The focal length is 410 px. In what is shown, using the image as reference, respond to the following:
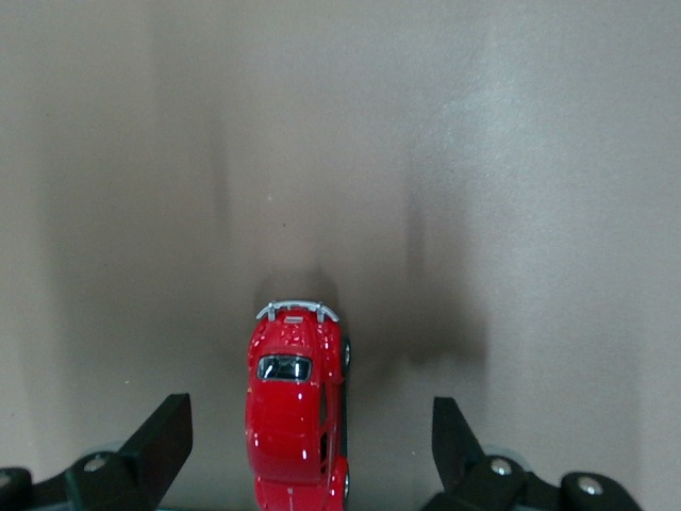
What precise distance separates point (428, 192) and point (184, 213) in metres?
0.12

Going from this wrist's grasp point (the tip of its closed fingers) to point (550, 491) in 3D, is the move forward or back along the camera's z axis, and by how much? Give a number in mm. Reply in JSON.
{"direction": "back", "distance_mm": 62}

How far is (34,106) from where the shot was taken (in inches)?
8.59

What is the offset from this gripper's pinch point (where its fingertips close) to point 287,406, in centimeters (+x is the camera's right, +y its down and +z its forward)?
(-1.1, -0.2, -0.6)

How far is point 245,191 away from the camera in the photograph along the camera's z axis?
0.20m

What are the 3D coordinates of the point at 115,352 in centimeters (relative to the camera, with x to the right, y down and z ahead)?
(-12.8, 5.4, 23.0)

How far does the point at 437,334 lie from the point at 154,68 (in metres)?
0.19

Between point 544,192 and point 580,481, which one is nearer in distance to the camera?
point 580,481

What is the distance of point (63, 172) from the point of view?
0.723ft

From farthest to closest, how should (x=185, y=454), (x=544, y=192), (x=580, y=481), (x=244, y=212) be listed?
(x=244, y=212) → (x=544, y=192) → (x=185, y=454) → (x=580, y=481)

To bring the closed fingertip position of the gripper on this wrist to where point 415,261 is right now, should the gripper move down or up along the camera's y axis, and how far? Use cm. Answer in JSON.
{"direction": "up", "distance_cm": 5.8}

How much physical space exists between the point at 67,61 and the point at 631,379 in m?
0.32

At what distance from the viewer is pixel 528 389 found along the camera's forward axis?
195 mm

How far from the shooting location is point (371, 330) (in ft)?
0.67

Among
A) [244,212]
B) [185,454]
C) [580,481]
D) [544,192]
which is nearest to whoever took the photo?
[580,481]

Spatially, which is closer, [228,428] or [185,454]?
[185,454]

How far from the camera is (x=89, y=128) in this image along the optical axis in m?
0.21

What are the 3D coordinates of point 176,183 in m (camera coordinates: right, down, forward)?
(-0.086, -0.038, 0.210)

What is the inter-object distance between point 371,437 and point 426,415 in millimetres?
30

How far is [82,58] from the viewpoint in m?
0.21

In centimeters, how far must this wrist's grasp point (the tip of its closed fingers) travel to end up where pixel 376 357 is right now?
5.0

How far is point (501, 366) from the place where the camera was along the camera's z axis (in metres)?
0.20

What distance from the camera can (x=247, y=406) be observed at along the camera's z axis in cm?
16.5

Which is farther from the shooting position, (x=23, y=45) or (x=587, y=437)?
(x=23, y=45)

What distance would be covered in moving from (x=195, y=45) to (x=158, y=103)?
1.35 inches

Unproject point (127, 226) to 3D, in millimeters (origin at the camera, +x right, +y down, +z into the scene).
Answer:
(-115, -17, 218)

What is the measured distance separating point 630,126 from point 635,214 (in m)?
0.04
